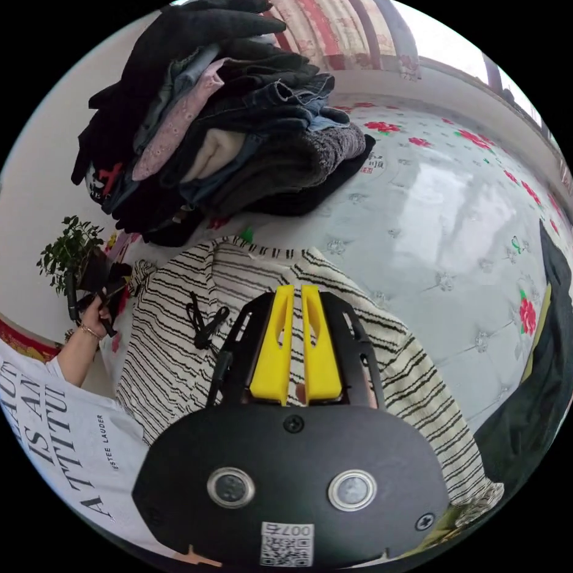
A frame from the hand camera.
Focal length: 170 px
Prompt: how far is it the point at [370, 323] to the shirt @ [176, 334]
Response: Estimated: 36.1 cm.

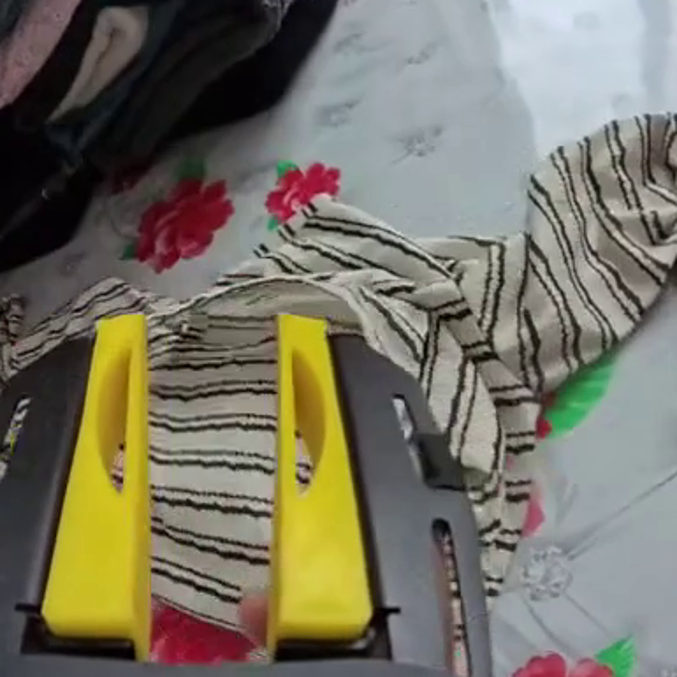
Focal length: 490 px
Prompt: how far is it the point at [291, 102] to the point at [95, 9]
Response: Estimated: 24.3 cm.

